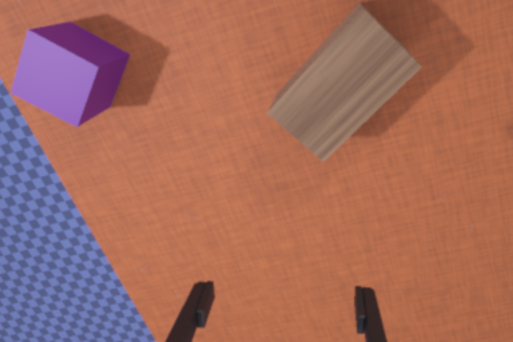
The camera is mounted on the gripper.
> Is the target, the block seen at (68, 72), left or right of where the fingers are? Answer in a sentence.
In this image, the block seen at (68, 72) sits on the gripper's left.
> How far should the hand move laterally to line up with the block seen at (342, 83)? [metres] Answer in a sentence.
Measured left/right from the fingertips, the block seen at (342, 83) sits 0.023 m right.
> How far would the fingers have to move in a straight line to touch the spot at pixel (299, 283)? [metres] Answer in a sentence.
The spot at pixel (299, 283) sits 0.204 m from the gripper's fingertips.
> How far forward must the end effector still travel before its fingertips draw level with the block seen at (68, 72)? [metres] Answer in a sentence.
To be level with the block seen at (68, 72), the gripper must still advance 0.122 m.
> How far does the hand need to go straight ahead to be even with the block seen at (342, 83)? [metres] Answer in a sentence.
The remaining forward travel before the fingers are even with the block seen at (342, 83) is 0.115 m.
